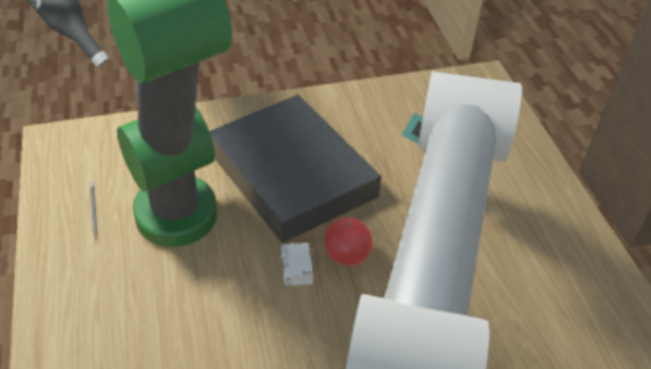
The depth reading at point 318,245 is 1.18 meters.
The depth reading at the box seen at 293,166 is 1.23 meters.
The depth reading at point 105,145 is 1.32 meters.
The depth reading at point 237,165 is 1.23 meters.
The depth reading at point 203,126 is 1.07 meters.
